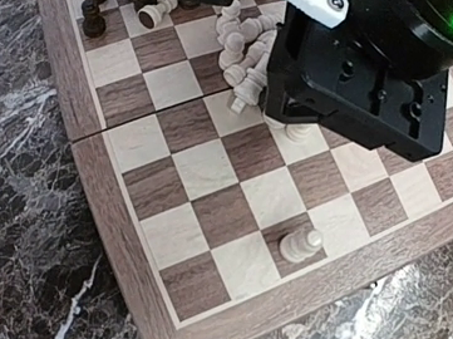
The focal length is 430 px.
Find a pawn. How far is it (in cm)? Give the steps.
Position in the image: (299, 245)
Opposite edges: (282, 253), (322, 238)
Span in pixels = √((322 − 282)² + (253 − 238)²) = 43 px
Physical span ≈ 2.5 cm
Depth = focal length × physical span / span in pixels = 430 × 2.5 / 43 = 25.0 cm
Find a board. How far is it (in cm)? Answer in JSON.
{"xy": [198, 187], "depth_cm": 24.1}
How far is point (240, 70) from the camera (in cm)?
24.8
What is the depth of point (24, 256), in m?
0.233
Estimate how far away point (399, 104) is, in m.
0.152
